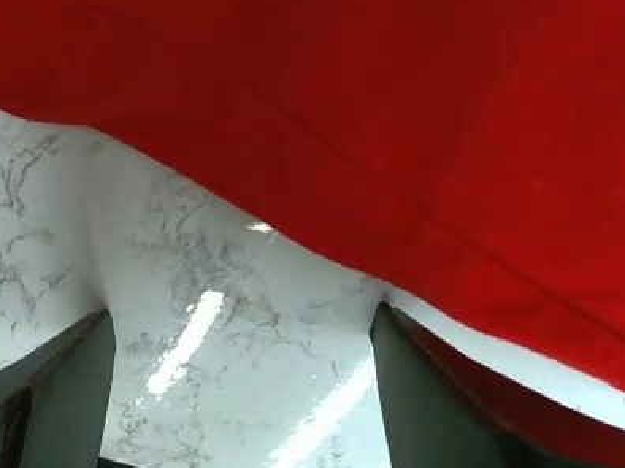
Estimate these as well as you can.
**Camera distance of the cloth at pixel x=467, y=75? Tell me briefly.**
Approximately 0.114 metres.

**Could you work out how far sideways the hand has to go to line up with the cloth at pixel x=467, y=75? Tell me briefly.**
Just about 0.042 metres right.

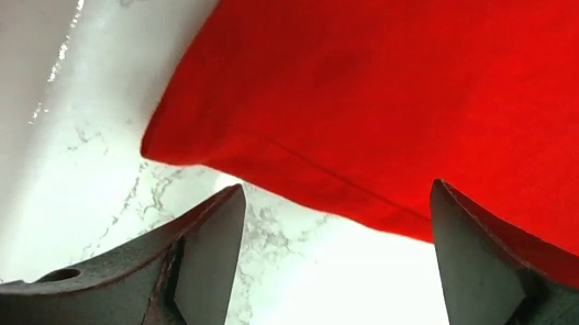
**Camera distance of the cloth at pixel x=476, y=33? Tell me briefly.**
Approximately 0.192 metres.

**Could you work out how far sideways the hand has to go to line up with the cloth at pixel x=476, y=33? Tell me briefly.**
Just about 0.063 metres right.

